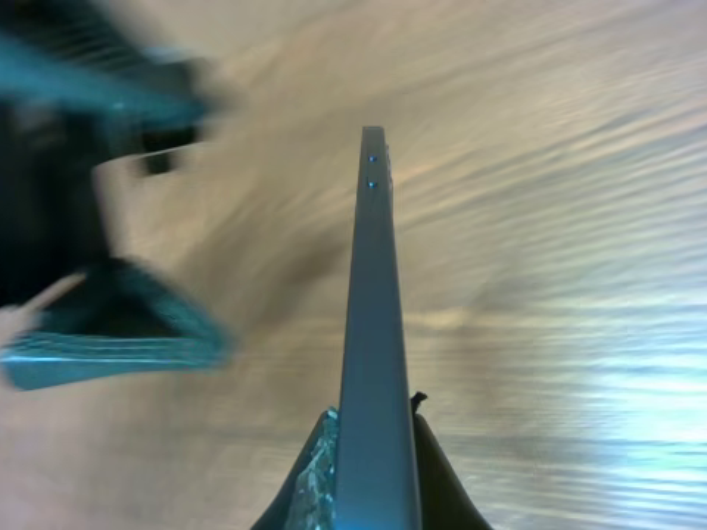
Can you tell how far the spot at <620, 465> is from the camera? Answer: Roughly 206 millimetres from the viewpoint.
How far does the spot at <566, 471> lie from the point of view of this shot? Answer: Close to 216 millimetres.
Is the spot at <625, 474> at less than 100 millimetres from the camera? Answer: No
